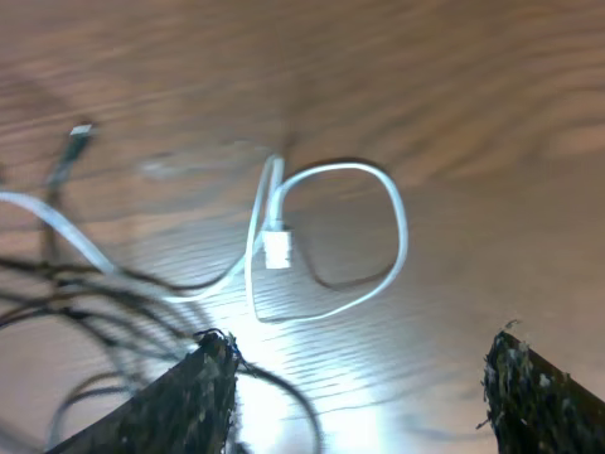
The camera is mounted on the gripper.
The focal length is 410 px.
Input: Tell me which way, left or right, the TCP should go for the white plug at pixel (275, 237).
Output: Left
Input: Let me know the depth of the white plug at pixel (275, 237). Report lengths in metres.
Output: ~0.281 metres
